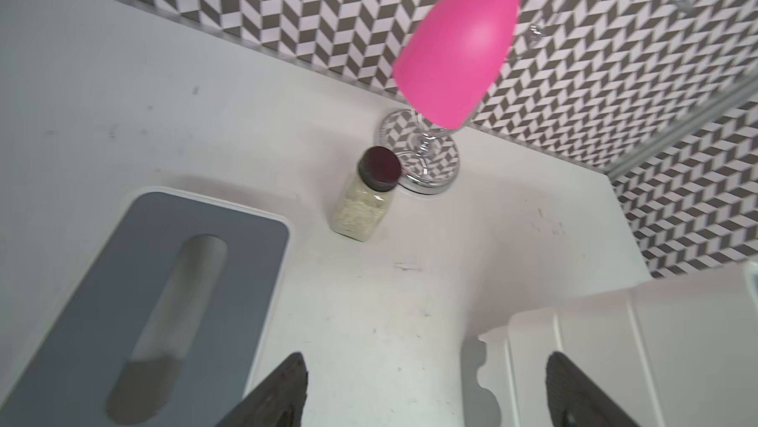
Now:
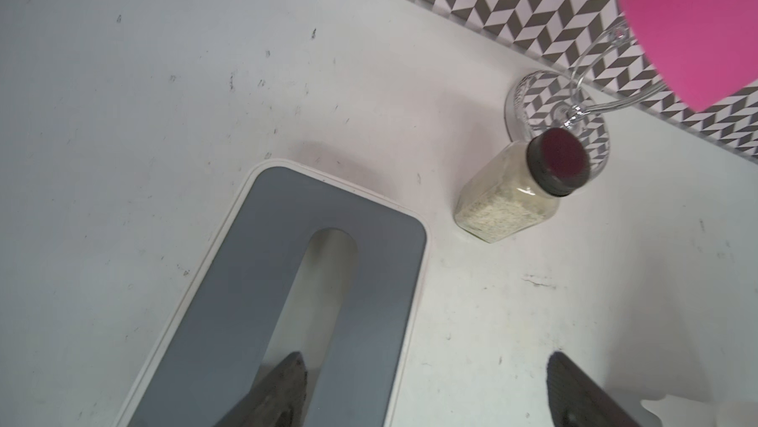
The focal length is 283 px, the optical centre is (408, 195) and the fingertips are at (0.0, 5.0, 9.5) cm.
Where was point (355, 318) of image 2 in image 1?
[223, 304]
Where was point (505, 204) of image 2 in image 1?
[353, 204]
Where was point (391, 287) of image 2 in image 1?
[258, 272]
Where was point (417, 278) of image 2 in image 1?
[280, 265]
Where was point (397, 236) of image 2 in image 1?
[263, 236]
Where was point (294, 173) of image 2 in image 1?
[168, 195]
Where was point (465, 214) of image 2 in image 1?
[334, 219]
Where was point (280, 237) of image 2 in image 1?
[155, 243]
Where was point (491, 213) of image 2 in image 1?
[348, 214]
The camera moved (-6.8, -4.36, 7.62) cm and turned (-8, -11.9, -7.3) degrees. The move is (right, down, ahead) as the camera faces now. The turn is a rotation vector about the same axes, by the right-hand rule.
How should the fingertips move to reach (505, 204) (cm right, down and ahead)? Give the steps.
Same point in image 1: (353, 204)
Lens distortion: small
Without the rotation = (353, 204) rotated by (8, 11.9, 7.3) degrees = (414, 161)
Parallax in x = 414 - 505 = -91 px
Pixels from centre = 414 - 408 = 6 px
Depth = (focal length * move right - pixels from centre * move ahead) / parallax = (283 * (-6.8) - 6 * 7.62) / (-91) = (-1924.4 - 45.72) / (-91) = -1970.12 / (-91) = 21.6 cm
Right of the camera = (x - centre x) * depth / focal length = (505 - 408) * 21.6 / 283 = 7.4 cm
Down from the camera = (y - centre y) * depth / focal length = (204 - 195) * 21.6 / 283 = 0.7 cm
Offset = (right, down, depth) - fingertips = (7.4, 0.7, 21.6) - (0.0, 5.0, 9.5) = (7.4, -4.3, 12.1) cm
If I closed now, would that point be between the fingertips? no
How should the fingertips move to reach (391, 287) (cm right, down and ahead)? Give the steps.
Same point in image 1: (258, 272)
Lens distortion: small
Without the rotation = (258, 272) rotated by (8, 11.9, 7.3) degrees = (324, 212)
Parallax in y = 212 - 287 = -75 px
Pixels from centre = 212 - 195 = 17 px
Depth = (focal length * move down - pixels from centre * move ahead) / parallax = (283 * (-4.36) - 17 * 7.62) / (-75) = (-1233.88 - 129.54) / (-75) = -1363.42 / (-75) = 18.2 cm
Right of the camera ~ -1.1 cm
Down from the camera ~ 5.5 cm
Offset = (right, down, depth) - fingertips = (-1.1, 5.5, 18.2) - (0.0, 5.0, 9.5) = (-1.1, 0.5, 8.7) cm
If I closed now, would that point be between the fingertips? no
